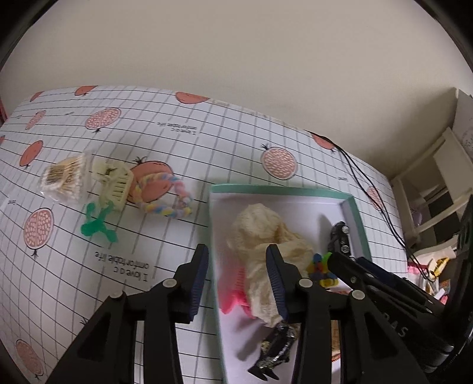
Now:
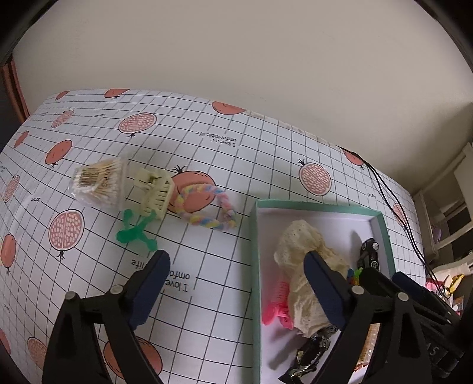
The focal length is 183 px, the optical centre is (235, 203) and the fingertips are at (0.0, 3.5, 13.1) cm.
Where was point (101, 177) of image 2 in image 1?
[66, 174]
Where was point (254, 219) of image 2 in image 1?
[209, 204]
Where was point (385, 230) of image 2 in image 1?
[358, 213]
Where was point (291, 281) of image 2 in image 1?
[246, 267]
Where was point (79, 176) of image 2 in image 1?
[47, 174]
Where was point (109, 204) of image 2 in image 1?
[74, 199]
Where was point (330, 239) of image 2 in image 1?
[295, 223]
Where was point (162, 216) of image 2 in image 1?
[121, 207]
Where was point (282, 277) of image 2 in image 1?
[238, 263]
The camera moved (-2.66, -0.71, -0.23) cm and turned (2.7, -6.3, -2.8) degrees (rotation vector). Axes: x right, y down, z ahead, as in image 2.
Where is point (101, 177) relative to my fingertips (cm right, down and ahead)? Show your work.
In image 1: (66, 174)
Lens distortion: too large to triangulate
Depth by eye ≈ 17.1 cm
Right of the camera ≈ -15.7 cm
Down from the camera ≈ -3.0 cm
Offset = (right, down, depth) - fingertips = (-15.7, -3.0, 17.1) - (0.0, 3.5, 13.1) = (-15.7, -6.5, 4.0) cm
Between the fingers? no
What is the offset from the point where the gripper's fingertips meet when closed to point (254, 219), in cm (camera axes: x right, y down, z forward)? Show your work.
In image 1: (209, 204)
Lens distortion: small
Corrected for the turn = (209, 204) rotated by (-2.7, 6.3, 2.8) degrees = (229, 212)
Parallax in x = 229 - 254 = -25 px
Pixels from centre = 229 - 235 = -6 px
Depth = (focal length · move right - pixels from centre · move ahead) / parallax = (183 · (-2.66) - (-6) · (-0.23)) / (-25) = (-486.78 - 1.38) / (-25) = -488.16 / (-25) = 19.5 cm
Right of the camera = (x - centre x) · depth / focal length = (254 - 235) · 19.5 / 183 = 2.0 cm
Down from the camera = (y - centre y) · depth / focal length = (219 - 203) · 19.5 / 183 = 1.7 cm
Offset = (right, down, depth) - fingertips = (2.0, 1.7, 19.5) - (0.0, 3.5, 13.1) = (2.0, -1.8, 6.4) cm
Between the fingers? no
